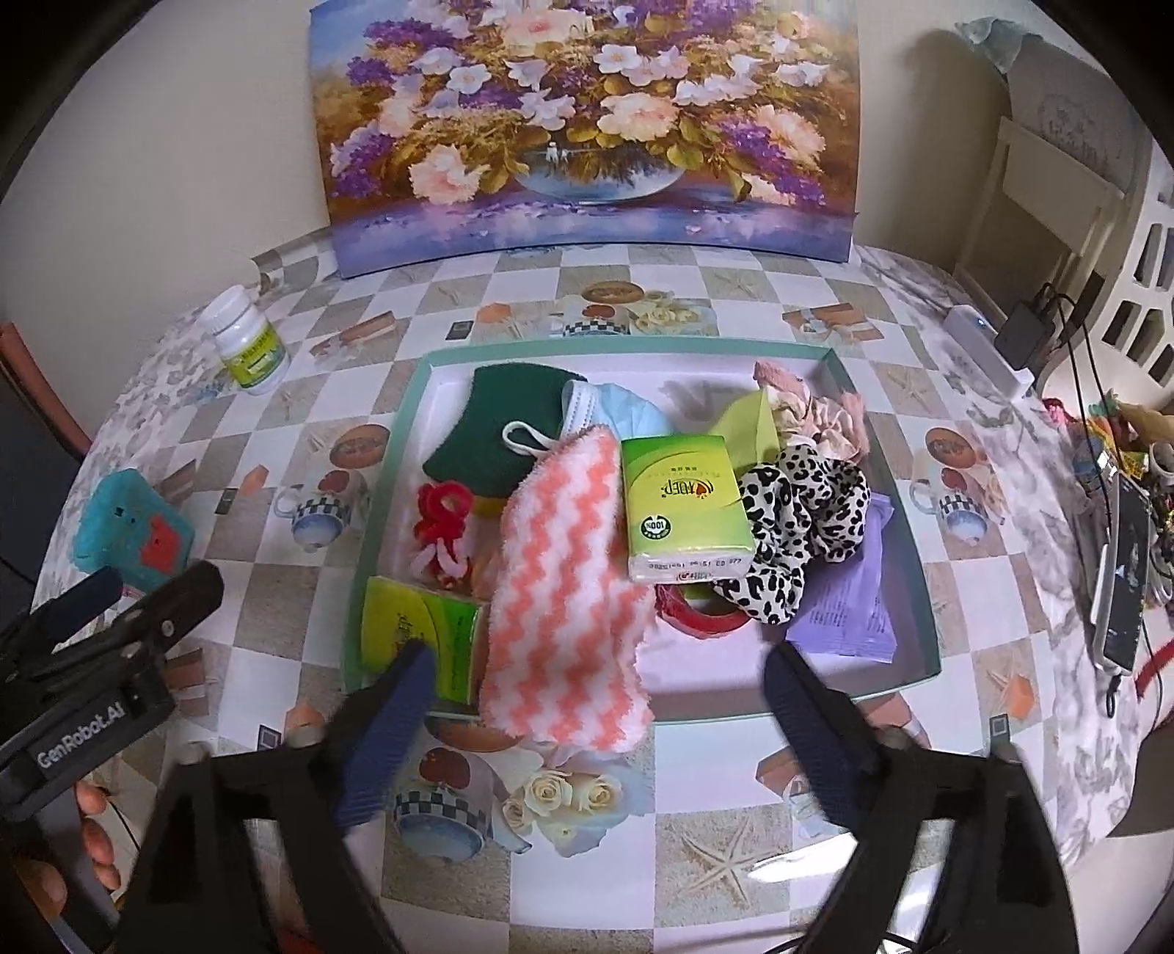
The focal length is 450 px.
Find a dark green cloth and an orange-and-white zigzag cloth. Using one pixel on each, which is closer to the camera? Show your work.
Dark green cloth: pixel (475, 455), depth ≈ 23.8 cm
Orange-and-white zigzag cloth: pixel (569, 617), depth ≈ 16.6 cm
Depths: 16.6 < 23.8
Closer to the camera: orange-and-white zigzag cloth
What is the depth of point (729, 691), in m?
0.200
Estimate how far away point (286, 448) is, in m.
0.297
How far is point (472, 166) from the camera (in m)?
0.347
